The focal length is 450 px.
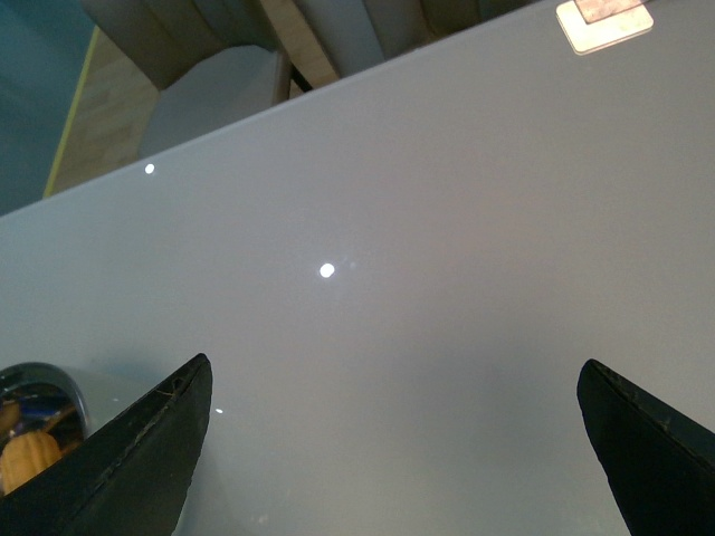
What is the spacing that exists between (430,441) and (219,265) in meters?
0.354

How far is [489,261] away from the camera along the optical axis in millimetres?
457

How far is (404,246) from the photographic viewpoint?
0.501 metres

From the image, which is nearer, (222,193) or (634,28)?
(634,28)

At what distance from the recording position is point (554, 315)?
411 millimetres

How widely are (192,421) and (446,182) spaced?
474 mm

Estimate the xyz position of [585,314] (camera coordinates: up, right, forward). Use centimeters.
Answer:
(-3.7, 20.7, 40.2)

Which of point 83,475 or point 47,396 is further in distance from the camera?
point 47,396

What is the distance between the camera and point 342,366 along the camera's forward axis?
459 millimetres

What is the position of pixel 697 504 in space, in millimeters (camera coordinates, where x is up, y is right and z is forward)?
(-36, 53, 69)

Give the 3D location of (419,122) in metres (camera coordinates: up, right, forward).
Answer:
(0.197, 0.080, 0.578)

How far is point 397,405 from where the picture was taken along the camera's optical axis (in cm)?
42.1

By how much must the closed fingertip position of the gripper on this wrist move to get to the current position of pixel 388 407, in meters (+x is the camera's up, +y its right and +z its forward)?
(-0.105, 0.021, 0.324)

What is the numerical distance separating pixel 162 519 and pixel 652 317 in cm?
42.0

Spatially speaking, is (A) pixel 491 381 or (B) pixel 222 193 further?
(B) pixel 222 193

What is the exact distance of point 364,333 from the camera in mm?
468

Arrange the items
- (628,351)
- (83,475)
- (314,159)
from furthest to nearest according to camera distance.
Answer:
(314,159)
(628,351)
(83,475)

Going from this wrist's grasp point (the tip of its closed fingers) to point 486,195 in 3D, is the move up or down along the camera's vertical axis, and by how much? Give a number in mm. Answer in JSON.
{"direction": "up", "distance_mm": 109}

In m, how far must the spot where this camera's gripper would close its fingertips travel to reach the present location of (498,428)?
0.326

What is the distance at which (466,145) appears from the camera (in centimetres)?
53.5

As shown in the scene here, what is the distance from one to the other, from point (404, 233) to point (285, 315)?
0.546ft

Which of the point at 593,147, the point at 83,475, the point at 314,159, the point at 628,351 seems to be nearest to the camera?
the point at 83,475

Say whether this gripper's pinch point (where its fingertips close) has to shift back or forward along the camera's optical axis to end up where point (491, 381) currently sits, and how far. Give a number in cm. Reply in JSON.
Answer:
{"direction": "forward", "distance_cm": 30.3}

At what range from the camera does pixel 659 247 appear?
0.406 meters

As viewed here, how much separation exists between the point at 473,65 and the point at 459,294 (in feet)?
1.088

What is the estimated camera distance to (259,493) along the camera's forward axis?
0.433 m
